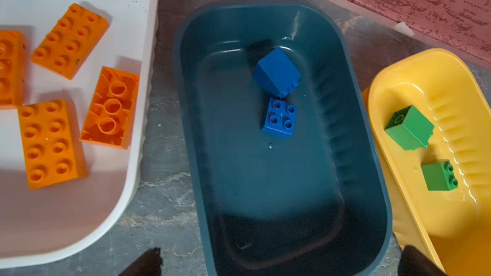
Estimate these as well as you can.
The orange oblong brick at column 65, row 47 is the target. How far do I shift sideways and vertically to align?
Left by 19.0 centimetres, up by 4.7 centimetres.
Determine the left-right offset of the blue square brick at column 279, row 120 from the fingertips.
Right by 0.2 centimetres.
To center the gripper on the green brick at column 411, row 129, go left or right?
Right.
